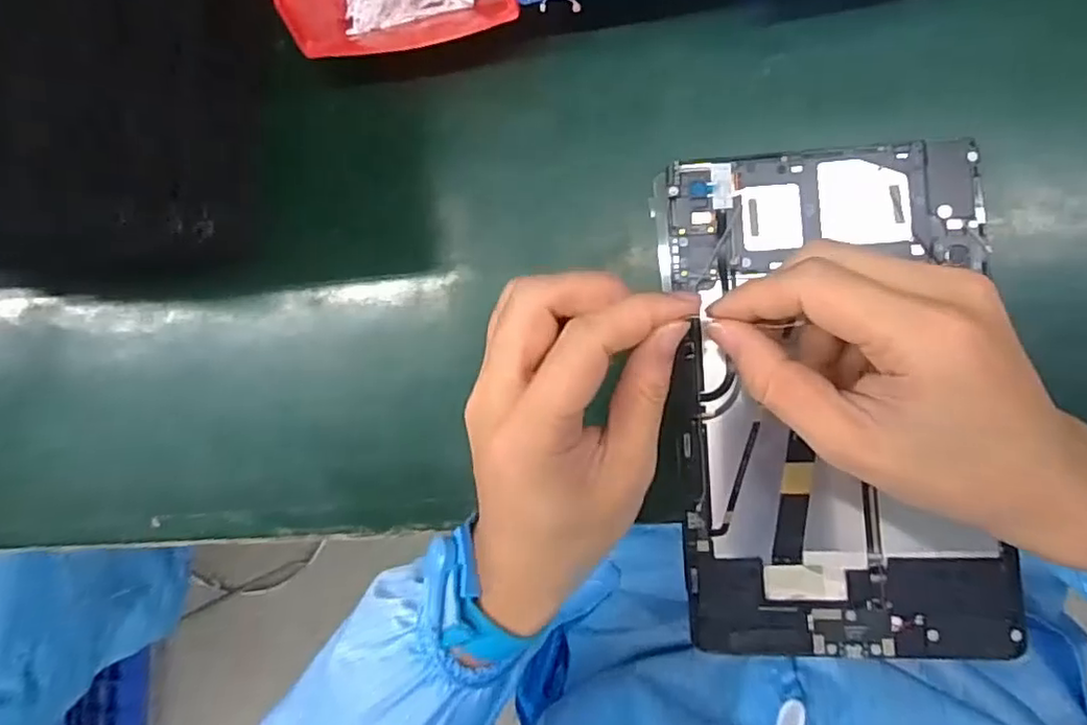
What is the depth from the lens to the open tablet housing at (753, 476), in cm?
31.7
